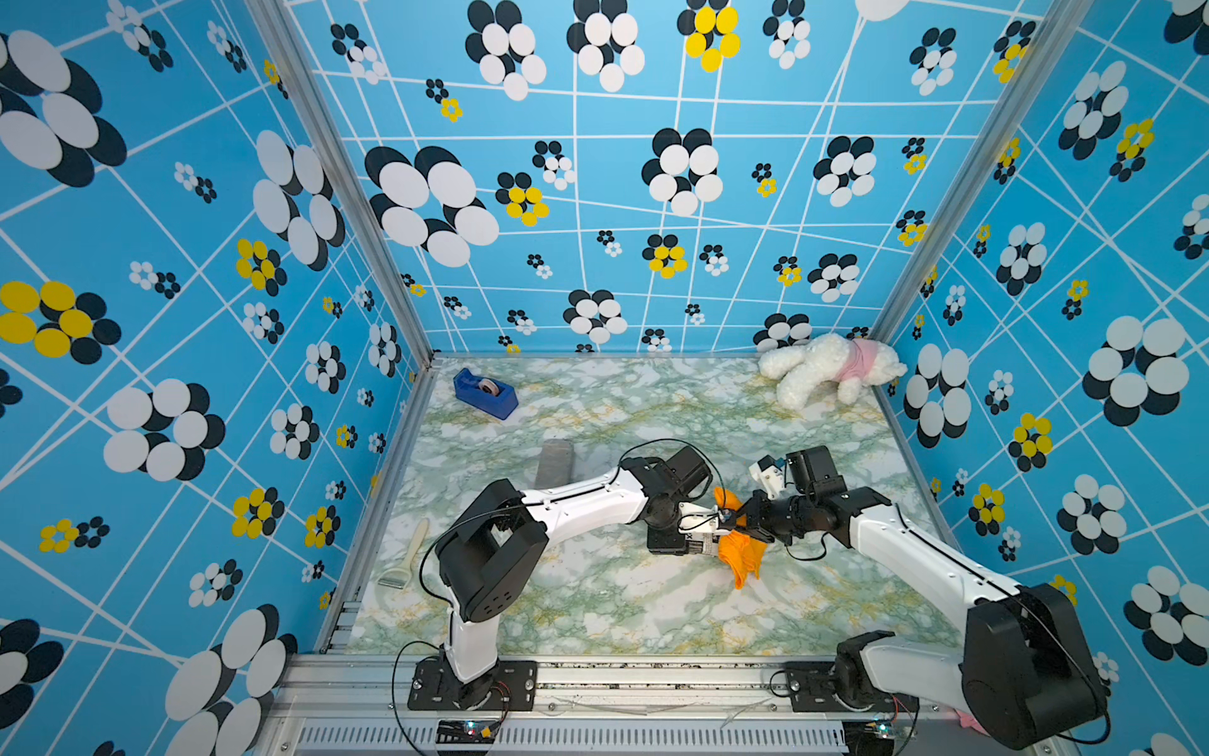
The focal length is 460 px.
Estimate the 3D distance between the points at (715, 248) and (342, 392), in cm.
83.6
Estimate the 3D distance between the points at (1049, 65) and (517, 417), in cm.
114.1
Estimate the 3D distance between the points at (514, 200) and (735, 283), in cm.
53.8
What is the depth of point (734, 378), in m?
1.183
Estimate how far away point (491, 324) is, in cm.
119.5
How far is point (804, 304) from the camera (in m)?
1.150
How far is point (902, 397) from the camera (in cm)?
112.6
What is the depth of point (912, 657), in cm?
55.9
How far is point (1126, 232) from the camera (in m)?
0.643
